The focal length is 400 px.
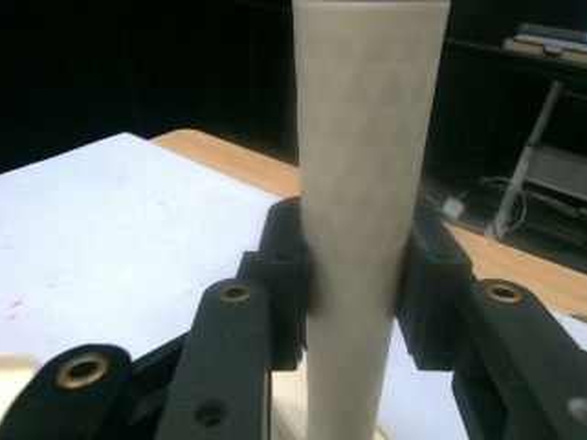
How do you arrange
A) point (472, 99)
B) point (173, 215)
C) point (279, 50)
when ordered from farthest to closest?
point (472, 99)
point (279, 50)
point (173, 215)

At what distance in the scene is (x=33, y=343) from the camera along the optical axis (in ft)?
0.830

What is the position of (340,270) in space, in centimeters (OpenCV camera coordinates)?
(1.0, 1.0, 8.2)

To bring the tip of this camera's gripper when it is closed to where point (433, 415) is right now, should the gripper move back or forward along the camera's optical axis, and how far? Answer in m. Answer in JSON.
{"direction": "forward", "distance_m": 0.113}

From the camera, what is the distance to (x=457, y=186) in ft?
5.543

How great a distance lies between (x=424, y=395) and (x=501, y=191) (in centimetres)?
154.6

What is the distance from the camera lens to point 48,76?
3.372 feet

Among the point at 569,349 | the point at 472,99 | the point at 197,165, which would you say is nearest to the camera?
the point at 569,349

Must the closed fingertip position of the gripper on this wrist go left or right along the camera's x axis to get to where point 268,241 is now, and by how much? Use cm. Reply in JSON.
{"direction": "left", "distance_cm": 2.0}

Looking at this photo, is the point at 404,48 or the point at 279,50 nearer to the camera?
the point at 404,48

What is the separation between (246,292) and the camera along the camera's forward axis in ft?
0.238

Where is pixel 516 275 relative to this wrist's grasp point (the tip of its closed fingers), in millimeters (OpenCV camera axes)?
(189, 45, 242)

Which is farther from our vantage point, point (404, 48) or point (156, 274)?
point (156, 274)

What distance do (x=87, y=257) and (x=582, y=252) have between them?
1.740 meters

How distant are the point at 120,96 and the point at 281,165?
3.023ft

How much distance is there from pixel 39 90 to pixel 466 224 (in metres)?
1.469

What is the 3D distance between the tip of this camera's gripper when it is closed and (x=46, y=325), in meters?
0.240

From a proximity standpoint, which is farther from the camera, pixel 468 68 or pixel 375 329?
pixel 468 68

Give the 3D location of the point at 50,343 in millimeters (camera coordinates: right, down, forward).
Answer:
(-150, 77, 253)

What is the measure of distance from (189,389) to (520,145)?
1681 mm

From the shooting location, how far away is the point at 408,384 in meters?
0.241

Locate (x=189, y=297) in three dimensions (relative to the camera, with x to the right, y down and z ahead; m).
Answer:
(-0.074, 0.056, 0.292)

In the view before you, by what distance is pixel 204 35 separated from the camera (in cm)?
138.5

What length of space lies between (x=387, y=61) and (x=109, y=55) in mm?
1282

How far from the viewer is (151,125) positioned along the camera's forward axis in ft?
4.442

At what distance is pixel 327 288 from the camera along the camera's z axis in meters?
0.085

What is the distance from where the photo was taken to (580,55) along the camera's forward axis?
87.9 centimetres
